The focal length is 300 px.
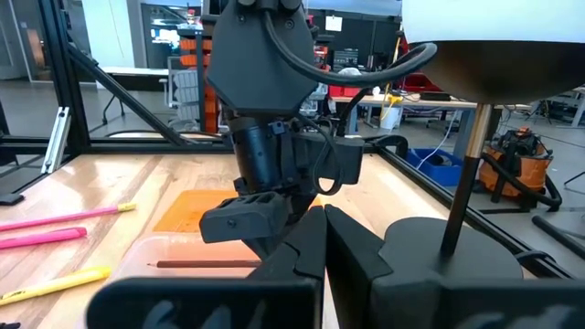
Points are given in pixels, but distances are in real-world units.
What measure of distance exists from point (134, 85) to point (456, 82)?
4387 millimetres

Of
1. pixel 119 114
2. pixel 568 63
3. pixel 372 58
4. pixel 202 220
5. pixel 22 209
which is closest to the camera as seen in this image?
pixel 202 220

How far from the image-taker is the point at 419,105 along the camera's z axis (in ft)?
7.979

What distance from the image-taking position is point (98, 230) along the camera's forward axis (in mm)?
399

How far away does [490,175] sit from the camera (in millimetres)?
2443

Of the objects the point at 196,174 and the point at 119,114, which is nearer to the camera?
the point at 196,174

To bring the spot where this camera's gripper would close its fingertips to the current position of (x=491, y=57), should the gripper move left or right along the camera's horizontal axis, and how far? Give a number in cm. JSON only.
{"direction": "right", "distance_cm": 14.2}

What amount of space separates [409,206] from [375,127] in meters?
3.505

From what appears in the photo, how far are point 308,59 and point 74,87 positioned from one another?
2.182ft

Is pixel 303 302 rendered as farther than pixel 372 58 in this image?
No

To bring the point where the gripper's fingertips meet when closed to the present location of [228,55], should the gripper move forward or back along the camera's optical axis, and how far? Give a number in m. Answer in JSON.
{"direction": "forward", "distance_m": 0.054}

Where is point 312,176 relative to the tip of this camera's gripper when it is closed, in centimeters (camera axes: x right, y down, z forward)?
(0.4, -1.0, 13.5)

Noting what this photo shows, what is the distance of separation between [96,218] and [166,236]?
123 mm

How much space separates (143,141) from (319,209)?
0.718 metres

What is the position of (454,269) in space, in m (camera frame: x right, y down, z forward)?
(0.172, 0.110, 0.313)

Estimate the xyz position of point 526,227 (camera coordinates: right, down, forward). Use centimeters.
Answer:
(167.7, 44.0, 210.4)

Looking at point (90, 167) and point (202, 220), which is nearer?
point (202, 220)

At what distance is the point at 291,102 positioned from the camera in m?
0.171

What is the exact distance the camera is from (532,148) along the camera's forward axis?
232.2 cm

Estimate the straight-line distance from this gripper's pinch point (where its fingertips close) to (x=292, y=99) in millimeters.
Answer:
85

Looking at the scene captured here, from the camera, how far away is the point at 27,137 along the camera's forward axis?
2.215 ft

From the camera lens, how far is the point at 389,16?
4277mm

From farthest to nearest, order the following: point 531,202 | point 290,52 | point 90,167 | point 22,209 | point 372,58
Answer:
point 372,58 → point 531,202 → point 90,167 → point 22,209 → point 290,52

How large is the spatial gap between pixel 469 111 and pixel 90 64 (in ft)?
10.689

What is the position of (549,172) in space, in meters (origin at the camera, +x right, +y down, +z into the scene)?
(2.573, 0.063, 2.939)

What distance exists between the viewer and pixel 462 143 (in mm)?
2984

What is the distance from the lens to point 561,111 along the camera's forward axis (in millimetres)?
4578
